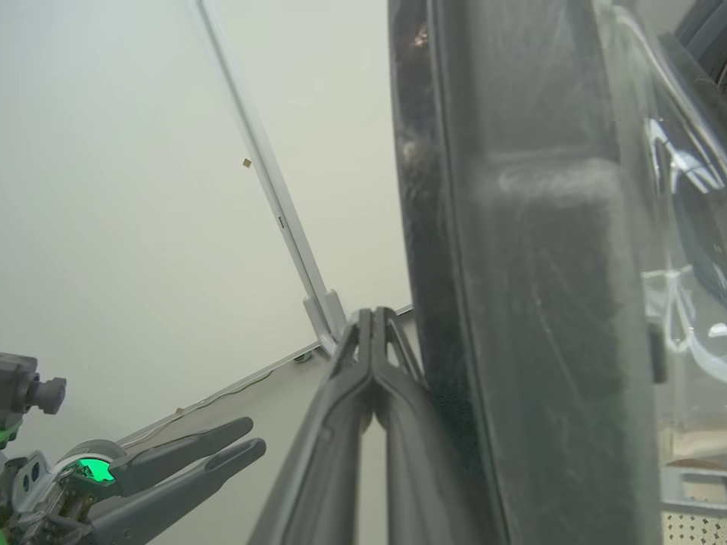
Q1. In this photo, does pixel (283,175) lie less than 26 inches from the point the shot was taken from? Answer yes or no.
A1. no

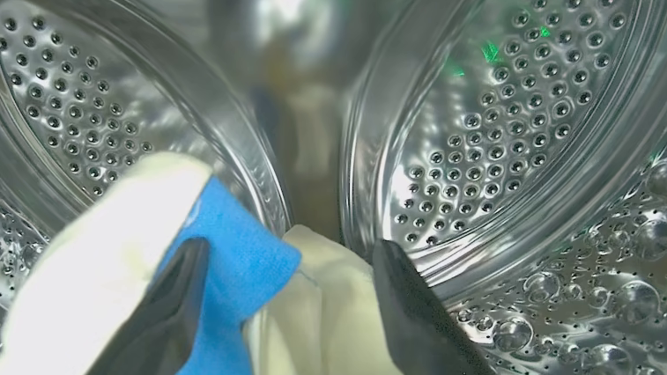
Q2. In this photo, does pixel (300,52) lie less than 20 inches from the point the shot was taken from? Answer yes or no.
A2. yes

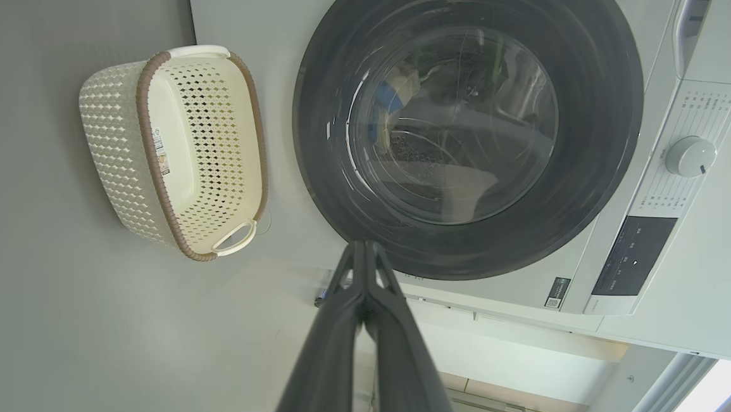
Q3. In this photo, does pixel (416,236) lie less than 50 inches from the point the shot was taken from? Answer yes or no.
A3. yes

